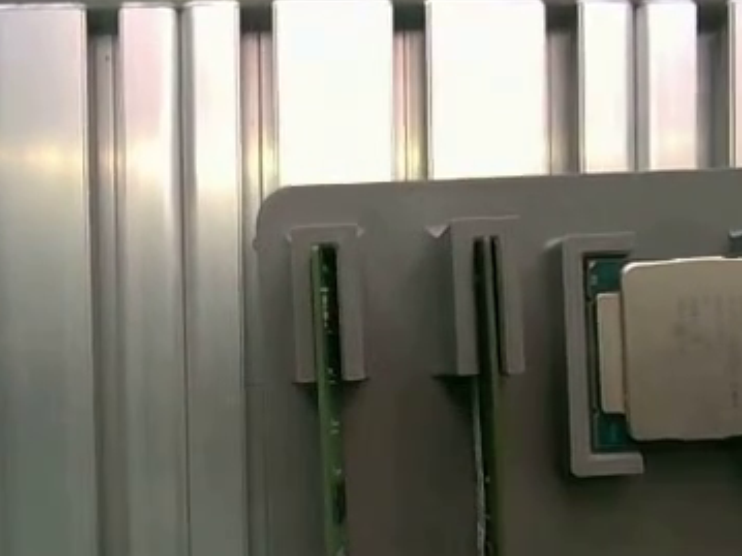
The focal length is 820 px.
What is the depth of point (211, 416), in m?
0.210
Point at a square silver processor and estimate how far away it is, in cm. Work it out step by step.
Pixel: (703, 344)
Edges: (701, 259), (705, 439)
Apparent span = √((705 − 701)² + (439 − 259)²) = 180 px
Real span ≈ 4.2 cm
Depth = focal length × real span ÷ apparent span = 820 × 4.2 ÷ 180 = 19.1 cm
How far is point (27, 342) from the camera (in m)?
0.208
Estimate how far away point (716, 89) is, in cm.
21.5
